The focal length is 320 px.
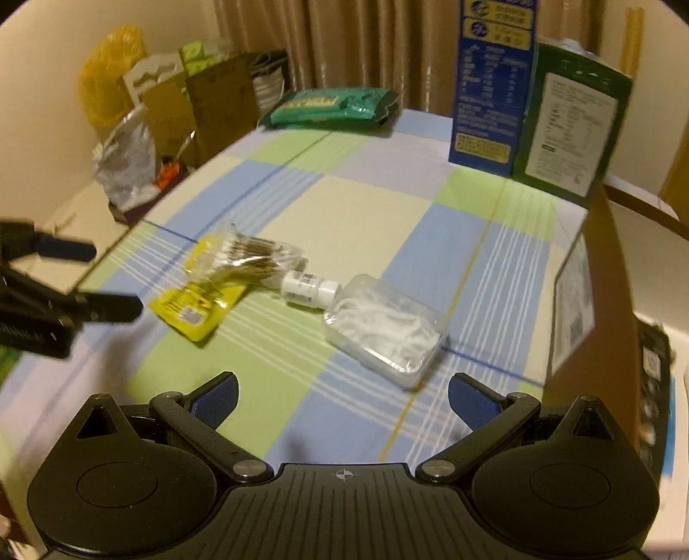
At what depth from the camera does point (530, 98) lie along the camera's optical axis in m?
0.28

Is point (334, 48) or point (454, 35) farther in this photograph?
point (334, 48)

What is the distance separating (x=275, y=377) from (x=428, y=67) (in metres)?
1.32

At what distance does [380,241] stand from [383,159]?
0.551 feet

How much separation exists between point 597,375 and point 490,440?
11.7cm

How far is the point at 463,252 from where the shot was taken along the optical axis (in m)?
0.30

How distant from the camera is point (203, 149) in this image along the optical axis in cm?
97.1

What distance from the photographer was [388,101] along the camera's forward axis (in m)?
0.47

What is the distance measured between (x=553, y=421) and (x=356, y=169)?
1.275 ft

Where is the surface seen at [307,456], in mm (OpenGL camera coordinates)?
(-23, -105, -196)

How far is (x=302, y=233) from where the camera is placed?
1.086 ft

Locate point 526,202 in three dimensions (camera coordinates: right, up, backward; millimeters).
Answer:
(229, 120, -343)

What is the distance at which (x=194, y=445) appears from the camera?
63mm

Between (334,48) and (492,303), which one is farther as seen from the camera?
(334,48)

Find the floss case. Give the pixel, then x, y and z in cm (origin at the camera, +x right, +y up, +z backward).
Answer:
(386, 334), at (3.1, -2.5, -22.5)

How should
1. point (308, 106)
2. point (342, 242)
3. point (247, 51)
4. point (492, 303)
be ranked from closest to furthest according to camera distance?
point (492, 303) → point (342, 242) → point (308, 106) → point (247, 51)

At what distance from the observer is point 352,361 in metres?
0.24

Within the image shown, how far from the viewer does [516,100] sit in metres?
0.29
